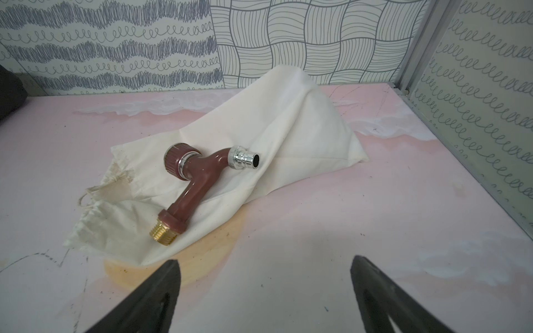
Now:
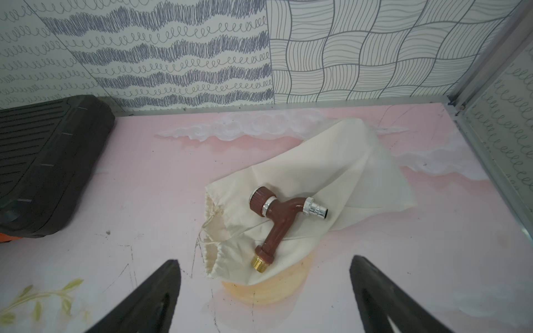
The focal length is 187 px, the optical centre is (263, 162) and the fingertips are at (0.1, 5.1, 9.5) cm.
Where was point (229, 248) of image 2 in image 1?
[116, 208]
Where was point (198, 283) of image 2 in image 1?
[68, 272]
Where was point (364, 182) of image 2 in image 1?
[301, 125]
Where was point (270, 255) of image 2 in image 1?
[180, 221]
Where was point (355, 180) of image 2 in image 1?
[291, 121]
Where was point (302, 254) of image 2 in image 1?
[224, 215]
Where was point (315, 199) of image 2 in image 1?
[245, 148]
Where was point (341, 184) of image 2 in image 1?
[274, 128]
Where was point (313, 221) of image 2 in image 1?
[242, 176]
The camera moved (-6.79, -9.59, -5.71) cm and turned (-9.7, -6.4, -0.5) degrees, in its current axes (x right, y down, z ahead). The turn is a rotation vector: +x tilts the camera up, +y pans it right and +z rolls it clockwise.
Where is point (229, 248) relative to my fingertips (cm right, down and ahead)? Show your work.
In image 1: (116, 208)
Lens distortion: small
With the camera's turn undone = (116, 208) rotated by (9.7, 6.4, 0.5) degrees = (150, 172)
Shift in x = 150 - 229 = -79 px
Pixels from centre = 150 - 263 = -113 px
Depth = (focal length × move right - pixels from centre × move ahead) / shift = (187 × (-6.79) - (-113) × (-5.71)) / (-79) = (-1269.73 - 645.23) / (-79) = -1914.96 / (-79) = 24.2 cm
Right of the camera ≈ -4.5 cm
Down from the camera ≈ 10.4 cm
From the fingertips = (right, down, depth) - fingertips = (-4.5, 10.4, 24.2) - (0.1, 5.1, 9.5) = (-4.6, 5.3, 14.7) cm
Between the fingers? no
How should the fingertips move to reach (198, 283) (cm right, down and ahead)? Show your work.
In image 1: (68, 272)
Lens distortion: small
With the camera's turn undone = (68, 272) rotated by (9.7, 6.4, 0.5) degrees = (118, 224)
Shift in x = 118 - 198 = -80 px
Pixels from centre = 118 - 263 = -145 px
Depth = (focal length × move right - pixels from centre × move ahead) / shift = (187 × (-6.79) - (-145) × (-5.71)) / (-80) = (-1269.73 - 827.95) / (-80) = -2097.68 / (-80) = 26.2 cm
Right of the camera ≈ -9.1 cm
Down from the camera ≈ 15.8 cm
From the fingertips = (right, down, depth) - fingertips = (-9.1, 15.8, 26.2) - (0.1, 5.1, 9.5) = (-9.2, 10.7, 16.7) cm
Between the fingers? no
